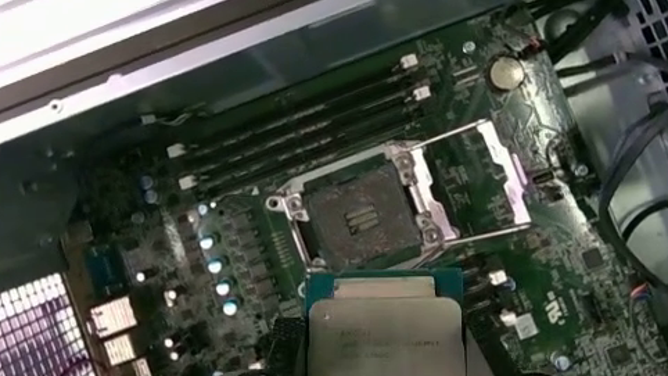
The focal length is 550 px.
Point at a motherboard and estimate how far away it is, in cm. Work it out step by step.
Location: (431, 153)
Edge pixels: (104, 342), (591, 196)
Size in pixels = √((591 - 104)² + (342 - 196)²) = 508 px
True size ≈ 29.4 cm
Depth = focal length × true size / size in pixels = 550 × 29.4 / 508 = 31.8 cm
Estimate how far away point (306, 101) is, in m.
0.34
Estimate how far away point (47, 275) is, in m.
0.28
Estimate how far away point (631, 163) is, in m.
0.28
